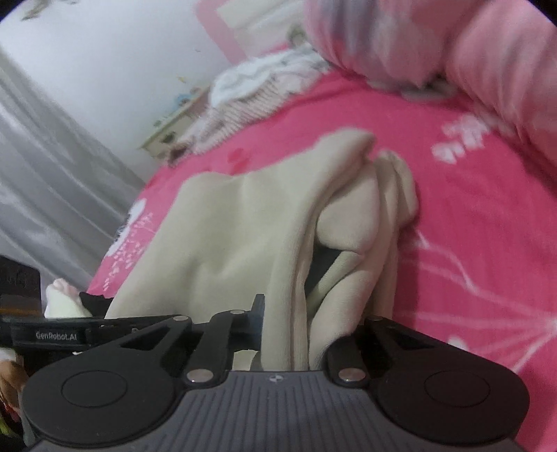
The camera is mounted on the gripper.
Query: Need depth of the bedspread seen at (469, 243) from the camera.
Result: Looking through the camera, the bedspread seen at (469, 243) is about 13.5 centimetres away.
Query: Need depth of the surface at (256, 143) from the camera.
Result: Looking through the camera, the surface at (256, 143) is about 44.6 centimetres away.
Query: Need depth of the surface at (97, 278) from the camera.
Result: Looking through the camera, the surface at (97, 278) is about 54.3 centimetres away.
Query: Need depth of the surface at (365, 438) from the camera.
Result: Looking through the camera, the surface at (365, 438) is about 3.7 centimetres away.
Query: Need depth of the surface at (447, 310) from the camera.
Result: Looking through the camera, the surface at (447, 310) is about 12.5 centimetres away.
